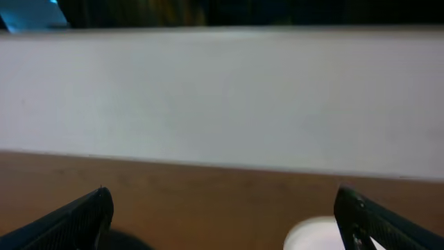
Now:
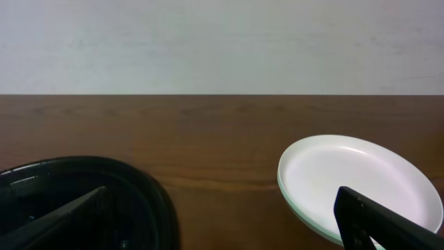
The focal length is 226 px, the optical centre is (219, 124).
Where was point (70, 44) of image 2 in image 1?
[96, 110]
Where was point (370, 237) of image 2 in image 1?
on the gripper
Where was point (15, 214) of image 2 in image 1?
out of view
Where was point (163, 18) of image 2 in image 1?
[181, 94]
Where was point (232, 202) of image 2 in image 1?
out of view
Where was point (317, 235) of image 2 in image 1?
out of view
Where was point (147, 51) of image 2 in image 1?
[163, 120]
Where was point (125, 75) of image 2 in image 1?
[140, 140]
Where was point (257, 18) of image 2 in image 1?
[263, 98]
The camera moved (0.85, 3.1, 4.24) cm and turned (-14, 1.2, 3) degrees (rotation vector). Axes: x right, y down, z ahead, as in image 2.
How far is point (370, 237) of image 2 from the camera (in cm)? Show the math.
In image 1: it moves with the camera, so can't triangulate
Depth by eye: about 8.0 cm
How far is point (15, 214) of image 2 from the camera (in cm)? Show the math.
In image 1: out of view, so can't triangulate
Depth by eye: about 29.7 cm
